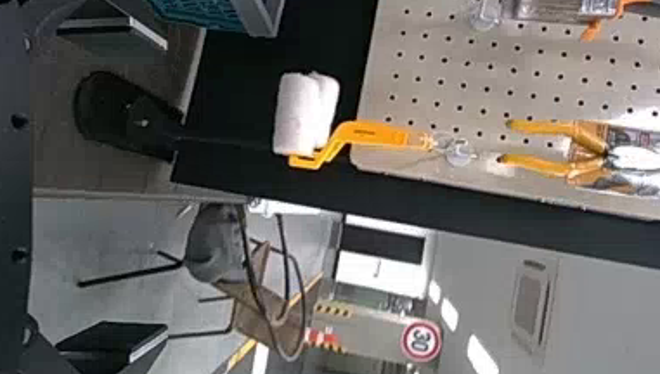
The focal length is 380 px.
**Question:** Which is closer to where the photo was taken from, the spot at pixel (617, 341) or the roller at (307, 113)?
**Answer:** The roller at (307, 113).

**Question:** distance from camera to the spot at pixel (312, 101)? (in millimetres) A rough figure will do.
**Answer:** 385 millimetres.

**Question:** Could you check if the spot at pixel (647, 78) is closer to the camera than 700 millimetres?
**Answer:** Yes.

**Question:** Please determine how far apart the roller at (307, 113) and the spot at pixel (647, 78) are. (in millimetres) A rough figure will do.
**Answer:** 420 millimetres.

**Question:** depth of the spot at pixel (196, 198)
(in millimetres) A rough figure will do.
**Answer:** 685 millimetres.

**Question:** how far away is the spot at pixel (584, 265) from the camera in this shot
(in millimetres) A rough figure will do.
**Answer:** 2311 millimetres.

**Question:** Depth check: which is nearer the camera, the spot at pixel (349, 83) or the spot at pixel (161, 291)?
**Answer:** The spot at pixel (349, 83).

